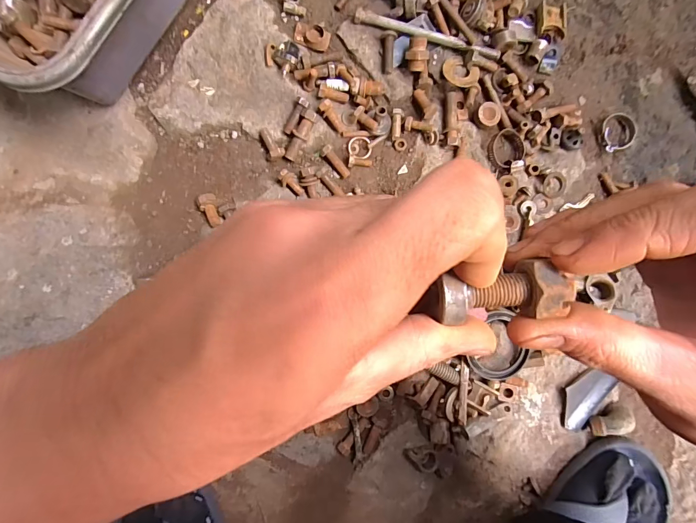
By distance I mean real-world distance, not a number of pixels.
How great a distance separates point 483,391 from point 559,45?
0.382 m

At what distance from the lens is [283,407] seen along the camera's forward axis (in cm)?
8.8

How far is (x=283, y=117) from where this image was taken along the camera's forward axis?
0.397 metres

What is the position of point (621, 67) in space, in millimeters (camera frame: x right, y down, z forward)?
(301, -212, 418)

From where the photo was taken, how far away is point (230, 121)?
0.388m

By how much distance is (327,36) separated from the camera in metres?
0.391

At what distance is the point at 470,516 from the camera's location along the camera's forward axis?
0.428 metres

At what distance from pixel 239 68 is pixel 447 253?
38.2 cm

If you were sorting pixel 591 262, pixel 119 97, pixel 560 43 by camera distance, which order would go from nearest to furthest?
pixel 591 262 < pixel 119 97 < pixel 560 43

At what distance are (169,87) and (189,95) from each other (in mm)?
27

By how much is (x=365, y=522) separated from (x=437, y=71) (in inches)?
19.61

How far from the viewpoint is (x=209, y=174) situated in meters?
0.400

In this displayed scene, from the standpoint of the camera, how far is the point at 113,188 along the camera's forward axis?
389 mm

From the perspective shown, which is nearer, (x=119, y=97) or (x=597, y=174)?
(x=119, y=97)

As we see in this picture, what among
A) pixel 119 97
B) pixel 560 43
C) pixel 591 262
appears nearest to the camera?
pixel 591 262

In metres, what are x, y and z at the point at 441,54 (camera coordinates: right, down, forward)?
(0.099, -0.218, 0.401)

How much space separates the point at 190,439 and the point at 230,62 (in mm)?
388

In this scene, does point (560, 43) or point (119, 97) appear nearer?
point (119, 97)

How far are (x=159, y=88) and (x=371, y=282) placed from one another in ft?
1.348

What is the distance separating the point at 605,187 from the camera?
0.417 meters

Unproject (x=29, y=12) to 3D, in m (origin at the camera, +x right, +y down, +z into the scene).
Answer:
(-0.296, -0.231, 0.352)

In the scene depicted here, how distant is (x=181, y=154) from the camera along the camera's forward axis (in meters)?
0.395
